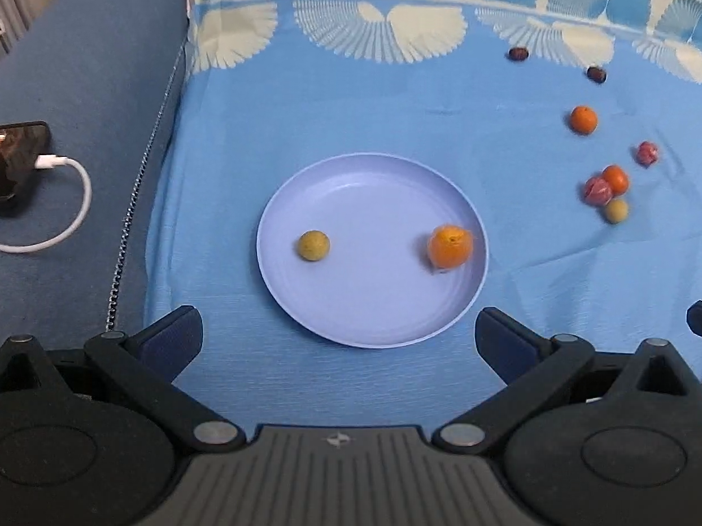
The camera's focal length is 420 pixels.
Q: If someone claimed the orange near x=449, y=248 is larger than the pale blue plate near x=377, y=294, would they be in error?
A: yes
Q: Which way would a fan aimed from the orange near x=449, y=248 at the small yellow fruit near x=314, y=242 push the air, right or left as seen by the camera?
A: left
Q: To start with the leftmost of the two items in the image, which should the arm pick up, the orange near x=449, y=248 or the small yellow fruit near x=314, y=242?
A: the small yellow fruit
